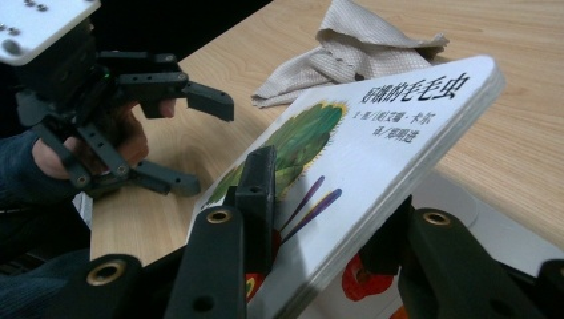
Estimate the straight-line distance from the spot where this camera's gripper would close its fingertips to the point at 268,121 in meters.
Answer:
0.190

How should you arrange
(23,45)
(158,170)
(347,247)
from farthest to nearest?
(158,170) → (23,45) → (347,247)

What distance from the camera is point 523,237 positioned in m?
0.143

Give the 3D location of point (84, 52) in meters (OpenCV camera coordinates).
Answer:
(-0.120, -0.065, 0.175)

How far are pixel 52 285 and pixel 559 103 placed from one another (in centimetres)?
41.2

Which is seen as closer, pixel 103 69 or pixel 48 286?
pixel 103 69

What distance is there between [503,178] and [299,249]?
15.3 centimetres

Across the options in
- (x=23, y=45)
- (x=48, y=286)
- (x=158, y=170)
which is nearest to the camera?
(x=23, y=45)

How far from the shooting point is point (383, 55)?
0.797ft

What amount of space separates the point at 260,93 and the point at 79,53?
0.177m

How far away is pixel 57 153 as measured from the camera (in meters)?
0.177

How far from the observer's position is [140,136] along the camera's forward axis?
10.18 inches

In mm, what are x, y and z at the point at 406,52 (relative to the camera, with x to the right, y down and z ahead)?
(100, -85, 229)

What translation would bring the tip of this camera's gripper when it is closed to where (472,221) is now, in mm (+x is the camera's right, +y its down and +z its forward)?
(96, 27, 44)

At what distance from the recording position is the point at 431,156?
0.067m

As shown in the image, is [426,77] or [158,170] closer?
[426,77]

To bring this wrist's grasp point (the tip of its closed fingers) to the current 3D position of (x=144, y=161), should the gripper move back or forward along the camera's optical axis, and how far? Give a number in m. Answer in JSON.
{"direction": "forward", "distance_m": 0.070}

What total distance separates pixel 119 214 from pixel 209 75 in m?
0.245

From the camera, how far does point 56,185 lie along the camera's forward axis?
0.262 m

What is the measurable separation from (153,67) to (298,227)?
198mm

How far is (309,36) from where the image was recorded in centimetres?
39.2

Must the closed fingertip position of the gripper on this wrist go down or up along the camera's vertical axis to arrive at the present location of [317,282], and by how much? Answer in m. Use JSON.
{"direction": "down", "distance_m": 0.022}

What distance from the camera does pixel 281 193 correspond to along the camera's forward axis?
113 mm

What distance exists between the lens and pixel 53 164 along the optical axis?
0.235m

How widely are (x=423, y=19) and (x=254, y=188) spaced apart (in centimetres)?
32.4

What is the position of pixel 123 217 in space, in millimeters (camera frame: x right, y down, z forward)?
(-156, 57, 283)

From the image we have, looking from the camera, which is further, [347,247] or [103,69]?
[103,69]
